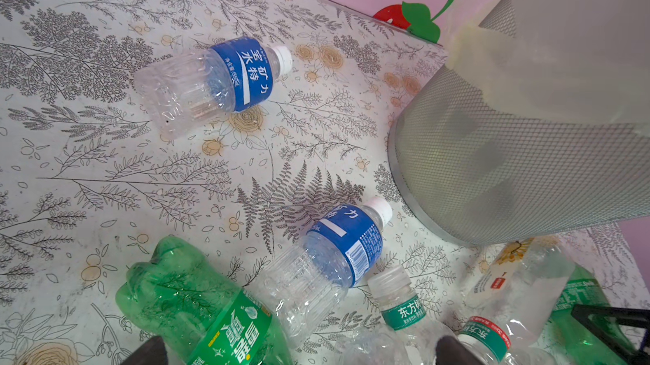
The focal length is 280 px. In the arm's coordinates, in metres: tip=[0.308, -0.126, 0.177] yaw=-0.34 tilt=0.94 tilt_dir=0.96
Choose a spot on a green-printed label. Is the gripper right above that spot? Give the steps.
Green-printed label: at (234, 339)
Going straight down, the gripper lands at: (244, 342)
Offset right in the picture ≈ -0.007 m
Offset up in the picture ≈ 0.002 m
Picture right, in the arm's axes = (cos(yaw), sin(yaw)) = (cos(-0.34), sin(-0.34)) = (0.943, -0.333)
Picture up, in the arm's axes = (-sin(yaw), cos(yaw)) = (0.333, 0.943)
Move = offset right * picture right + offset up * picture up = -0.007 * (0.943, -0.333) + 0.002 * (0.333, 0.943) = (-0.006, 0.004) m
New position = tip + move = (0.308, -0.126) + (-0.006, 0.004) = (0.302, -0.122) m
Distance to move = sqrt((-0.006)^2 + 0.004^2) = 0.007 m
Lined up (within 0.02 m)? 0.007 < 0.02, so yes
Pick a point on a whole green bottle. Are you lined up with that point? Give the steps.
Whole green bottle: at (179, 300)
Going straight down, the gripper lands at: (244, 342)
Offset right in the picture ≈ -0.045 m
Offset up in the picture ≈ 0.025 m
Picture right, in the arm's axes = (cos(yaw), sin(yaw)) = (cos(-0.34), sin(-0.34)) = (0.943, -0.333)
Picture up, in the arm's axes = (-sin(yaw), cos(yaw)) = (0.333, 0.943)
Move = offset right * picture right + offset up * picture up = -0.045 * (0.943, -0.333) + 0.025 * (0.333, 0.943) = (-0.034, 0.039) m
New position = tip + move = (0.308, -0.126) + (-0.034, 0.039) = (0.274, -0.087) m
Distance to move = sqrt((-0.034)^2 + 0.039^2) = 0.052 m
Lined up (within 0.02 m)? 0.052 >= 0.02, so no
